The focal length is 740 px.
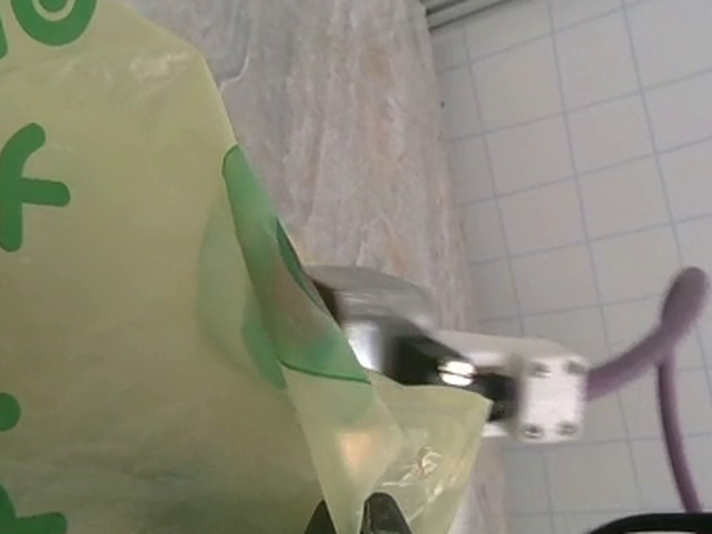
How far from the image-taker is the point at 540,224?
2.644ft

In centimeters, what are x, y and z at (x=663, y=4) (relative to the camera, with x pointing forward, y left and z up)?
(76.4, -31.6, 26.9)

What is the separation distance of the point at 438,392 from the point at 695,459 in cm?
66.8

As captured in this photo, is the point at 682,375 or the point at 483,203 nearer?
the point at 682,375

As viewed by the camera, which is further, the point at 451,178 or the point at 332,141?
the point at 451,178

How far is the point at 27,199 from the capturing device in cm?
18.0

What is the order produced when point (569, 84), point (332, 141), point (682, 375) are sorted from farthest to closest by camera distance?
point (569, 84) > point (682, 375) > point (332, 141)

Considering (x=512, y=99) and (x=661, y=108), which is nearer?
(x=661, y=108)

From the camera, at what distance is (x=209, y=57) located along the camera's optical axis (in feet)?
1.451

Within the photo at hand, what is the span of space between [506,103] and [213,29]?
18.20 inches

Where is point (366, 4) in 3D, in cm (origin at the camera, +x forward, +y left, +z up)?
(67.5, -1.0, 23.7)

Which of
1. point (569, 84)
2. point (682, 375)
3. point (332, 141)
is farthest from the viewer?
point (569, 84)

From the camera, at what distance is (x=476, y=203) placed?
0.838 m

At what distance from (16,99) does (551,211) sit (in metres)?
0.682

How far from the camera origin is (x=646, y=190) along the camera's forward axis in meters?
0.760

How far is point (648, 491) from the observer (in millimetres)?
735

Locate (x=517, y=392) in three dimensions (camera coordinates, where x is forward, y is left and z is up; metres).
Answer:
(0.159, -0.035, -0.027)

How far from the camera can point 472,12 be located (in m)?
0.844

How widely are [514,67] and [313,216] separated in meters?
0.426

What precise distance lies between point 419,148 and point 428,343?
0.579m

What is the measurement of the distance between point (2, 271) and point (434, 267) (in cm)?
54.2

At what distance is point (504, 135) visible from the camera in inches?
32.79

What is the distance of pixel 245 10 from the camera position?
488mm
